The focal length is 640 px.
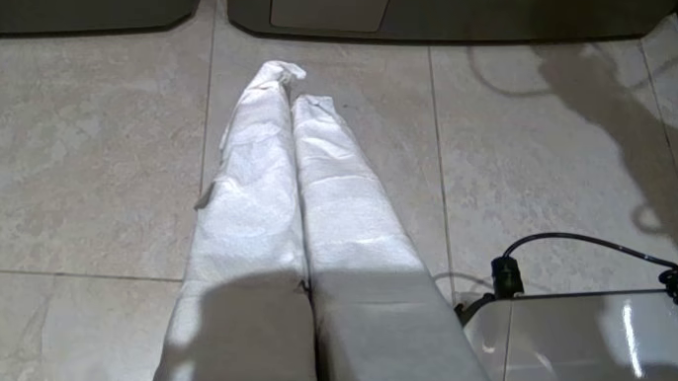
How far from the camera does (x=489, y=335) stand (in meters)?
0.637

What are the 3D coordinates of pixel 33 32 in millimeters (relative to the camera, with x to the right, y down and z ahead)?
(-509, -263, 1000)

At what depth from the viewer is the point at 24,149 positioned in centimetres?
92.9

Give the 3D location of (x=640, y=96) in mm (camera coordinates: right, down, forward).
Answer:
(463, -150, 1088)

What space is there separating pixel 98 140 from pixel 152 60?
0.539ft

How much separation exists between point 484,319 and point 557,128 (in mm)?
499

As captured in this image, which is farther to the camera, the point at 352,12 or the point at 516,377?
the point at 352,12

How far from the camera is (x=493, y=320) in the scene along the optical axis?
0.644 m

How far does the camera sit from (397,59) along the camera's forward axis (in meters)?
1.065

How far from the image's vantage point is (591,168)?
102.9 centimetres

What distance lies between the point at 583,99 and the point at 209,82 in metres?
0.586

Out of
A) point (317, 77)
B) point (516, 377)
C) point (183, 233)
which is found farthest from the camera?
point (317, 77)

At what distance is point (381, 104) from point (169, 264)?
1.344 feet

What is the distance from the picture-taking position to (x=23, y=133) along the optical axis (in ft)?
3.080

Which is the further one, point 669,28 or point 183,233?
point 669,28

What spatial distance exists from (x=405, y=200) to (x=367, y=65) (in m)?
0.238

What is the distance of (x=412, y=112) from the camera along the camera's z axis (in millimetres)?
1032

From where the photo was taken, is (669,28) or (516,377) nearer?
(516,377)

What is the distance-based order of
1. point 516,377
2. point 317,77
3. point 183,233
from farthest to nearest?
1. point 317,77
2. point 183,233
3. point 516,377

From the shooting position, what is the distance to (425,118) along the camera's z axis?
1.030 metres

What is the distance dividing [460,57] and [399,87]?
0.117 meters

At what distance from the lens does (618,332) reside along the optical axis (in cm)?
65.4

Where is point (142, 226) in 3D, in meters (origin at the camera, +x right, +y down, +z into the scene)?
(-0.284, 0.054, 0.910)
